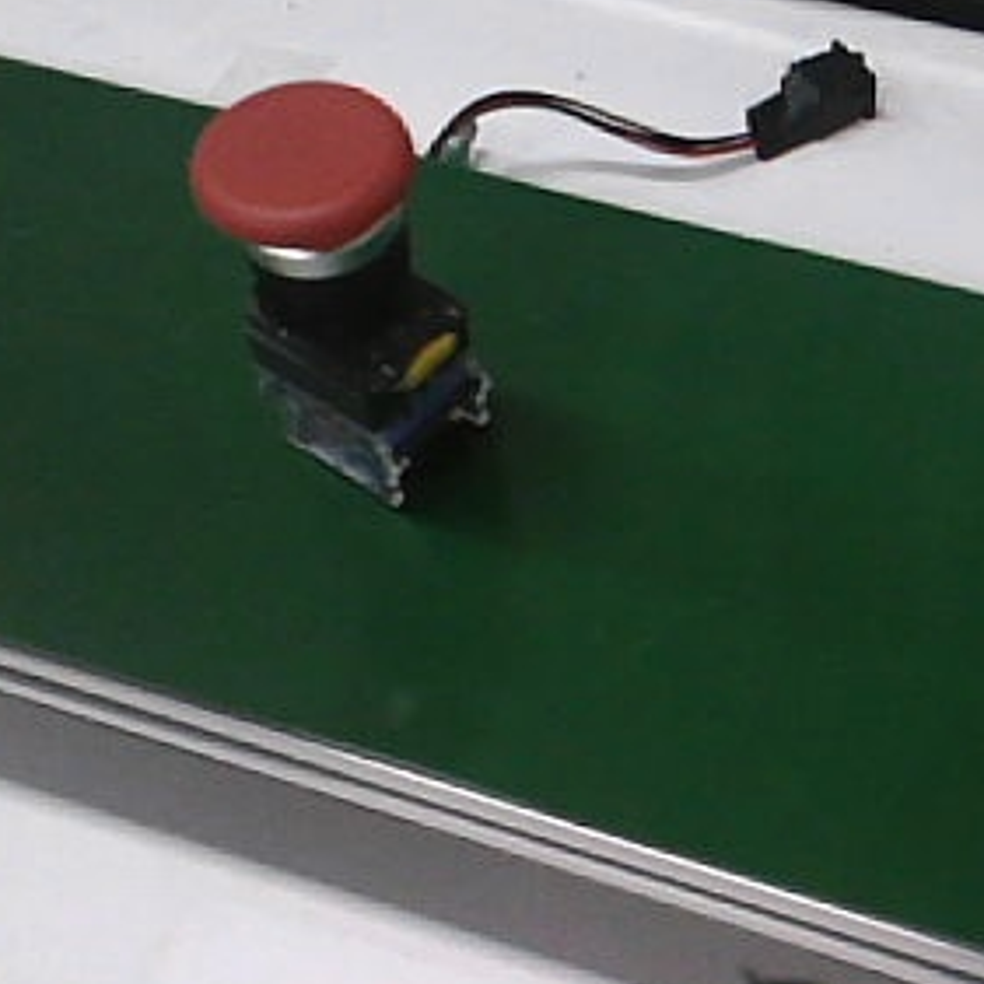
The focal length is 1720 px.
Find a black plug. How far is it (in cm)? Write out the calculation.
Location: (824, 96)
Endpoints: (748, 127), (870, 72)
Span in pixels = √((870 − 748)² + (127 − 72)²) = 134 px
Actual span ≈ 3.9 cm
Distance = focal length × actual span ÷ span in pixels = 1720 × 3.9 ÷ 134 = 50.1 cm
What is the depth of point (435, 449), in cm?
34.4
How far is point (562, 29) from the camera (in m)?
0.54
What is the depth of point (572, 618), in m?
0.33
